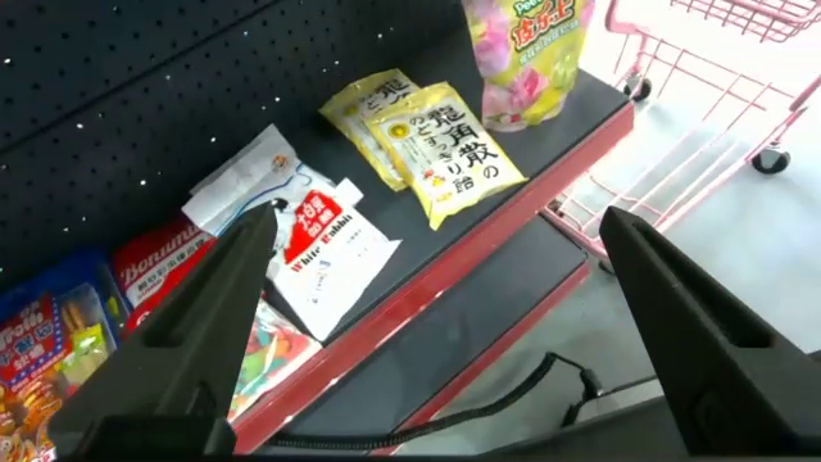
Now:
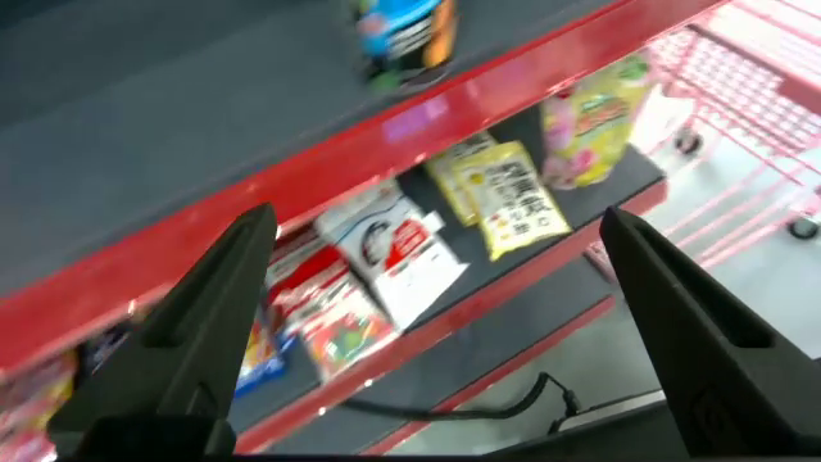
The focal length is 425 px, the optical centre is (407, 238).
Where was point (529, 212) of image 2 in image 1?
[470, 162]
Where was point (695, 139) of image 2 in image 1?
[644, 84]
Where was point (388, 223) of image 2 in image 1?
[286, 200]
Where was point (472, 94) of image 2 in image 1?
out of view
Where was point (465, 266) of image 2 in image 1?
[396, 243]
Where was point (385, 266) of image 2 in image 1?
[287, 256]
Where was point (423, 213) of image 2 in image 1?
[333, 183]
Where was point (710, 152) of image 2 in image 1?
[662, 93]
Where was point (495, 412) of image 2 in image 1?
[474, 418]
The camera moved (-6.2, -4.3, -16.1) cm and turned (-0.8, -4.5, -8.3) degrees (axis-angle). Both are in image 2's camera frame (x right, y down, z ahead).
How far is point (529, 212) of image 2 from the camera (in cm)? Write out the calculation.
Same point in image 1: (470, 162)
Lens distortion: small
With the camera's turn undone = (470, 162) rotated by (0.8, 4.5, 8.3) degrees = (516, 167)
Parallax in y = 167 - 212 = -45 px
Pixels from centre = 167 - 238 = -71 px
Depth = (focal length * move down - pixels from centre * move ahead) / parallax = (425 * (-4.3) - (-71) * (-16.1)) / (-45) = (-1827.5 - 1143.1) / (-45) = -2970.6 / (-45) = 66.0 cm
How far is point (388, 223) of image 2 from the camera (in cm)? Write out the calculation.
Same point in image 1: (286, 200)
Lens distortion: small
With the camera's turn undone = (286, 200) rotated by (0.8, 4.5, 8.3) degrees = (328, 180)
Parallax in x = 328 - 388 = -60 px
Pixels from centre = 328 - 407 = -79 px
Depth = (focal length * move right - pixels from centre * move ahead) / parallax = (425 * (-6.2) - (-79) * (-16.1)) / (-60) = (-2635 - 1271.9) / (-60) = -3906.9 / (-60) = 65.1 cm
